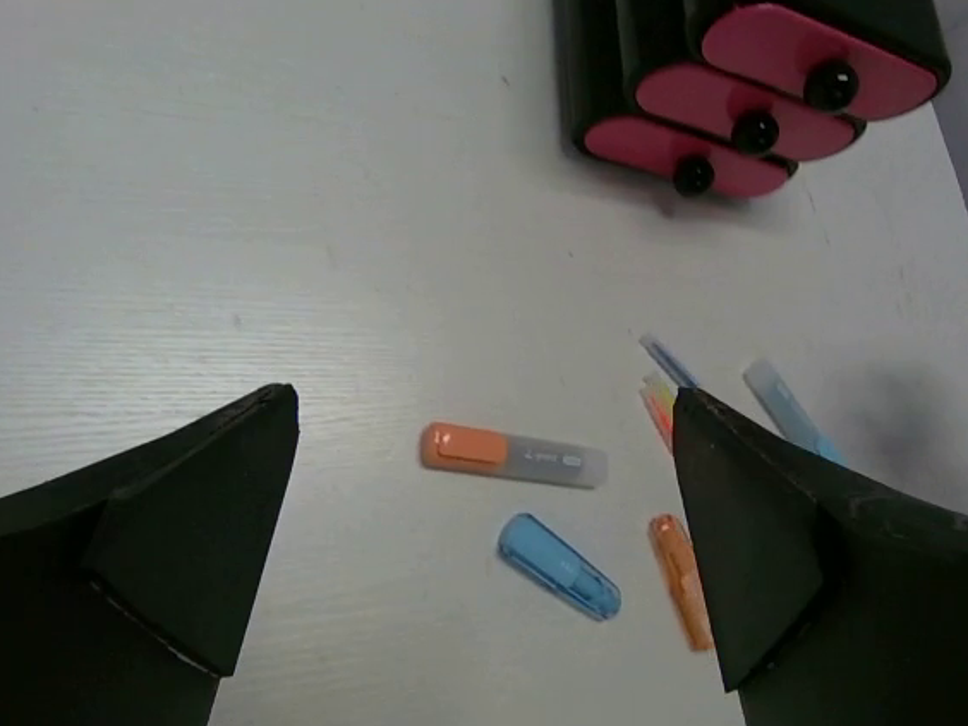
> What's the actual width across the blue cap?
roughly 2.7 centimeters
> Tell me how wide the orange-and-grey marker is.
roughly 2.5 centimeters
> What's the 3D distance the blue cap at x=556, y=567 to the orange-and-grey marker at x=514, y=453?
roughly 6.8 centimeters
